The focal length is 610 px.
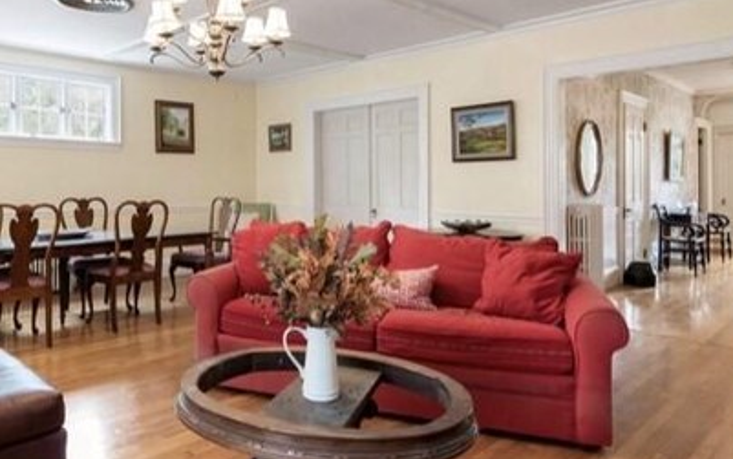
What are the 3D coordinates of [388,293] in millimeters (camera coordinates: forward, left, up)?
(3324, -117, -348)

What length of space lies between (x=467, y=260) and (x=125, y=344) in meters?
2.52

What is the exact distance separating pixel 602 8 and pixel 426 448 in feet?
14.4

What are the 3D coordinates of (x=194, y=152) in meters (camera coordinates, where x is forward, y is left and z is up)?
(7.51, 2.13, 0.95)

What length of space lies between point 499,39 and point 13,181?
4.91 metres

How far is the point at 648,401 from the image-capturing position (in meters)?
3.28

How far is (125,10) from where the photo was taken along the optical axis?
475cm

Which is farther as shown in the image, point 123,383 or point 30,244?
point 30,244

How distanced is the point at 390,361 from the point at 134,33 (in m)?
4.50

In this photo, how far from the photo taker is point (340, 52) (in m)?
6.43

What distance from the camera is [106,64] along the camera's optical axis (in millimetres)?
6640

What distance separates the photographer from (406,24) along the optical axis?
213 inches

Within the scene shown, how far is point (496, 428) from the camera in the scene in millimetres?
2815

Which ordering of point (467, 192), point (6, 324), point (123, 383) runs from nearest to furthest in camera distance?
1. point (123, 383)
2. point (6, 324)
3. point (467, 192)

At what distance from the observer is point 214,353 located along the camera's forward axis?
3.51m

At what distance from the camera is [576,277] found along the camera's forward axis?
322cm

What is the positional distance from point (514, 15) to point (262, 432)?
4.48 meters

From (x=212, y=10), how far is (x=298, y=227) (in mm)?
1434

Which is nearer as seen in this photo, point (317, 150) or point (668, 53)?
point (668, 53)

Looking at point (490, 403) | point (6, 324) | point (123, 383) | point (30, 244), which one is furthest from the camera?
point (6, 324)

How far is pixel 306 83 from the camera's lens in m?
7.53

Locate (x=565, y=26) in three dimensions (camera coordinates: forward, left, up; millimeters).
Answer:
(5231, -1676, 1709)

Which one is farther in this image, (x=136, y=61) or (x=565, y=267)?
(x=136, y=61)
